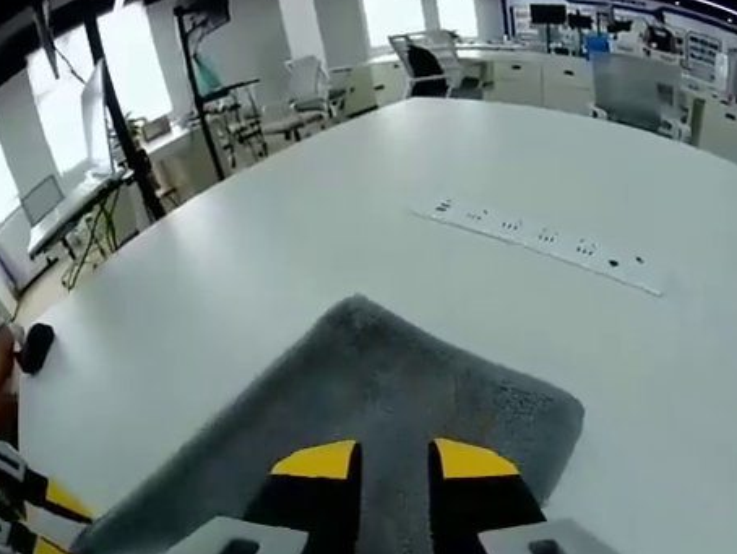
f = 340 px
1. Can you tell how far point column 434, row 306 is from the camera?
roughly 272 mm
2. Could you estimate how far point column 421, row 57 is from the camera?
roughly 2104 mm
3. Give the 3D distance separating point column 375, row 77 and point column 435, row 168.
roughly 3798 mm
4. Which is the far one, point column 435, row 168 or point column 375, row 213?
point column 435, row 168
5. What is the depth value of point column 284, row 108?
roughly 3092 mm
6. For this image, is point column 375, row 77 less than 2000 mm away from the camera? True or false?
false
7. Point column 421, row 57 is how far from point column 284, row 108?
roughly 1565 mm
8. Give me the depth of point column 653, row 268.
roughly 246 mm
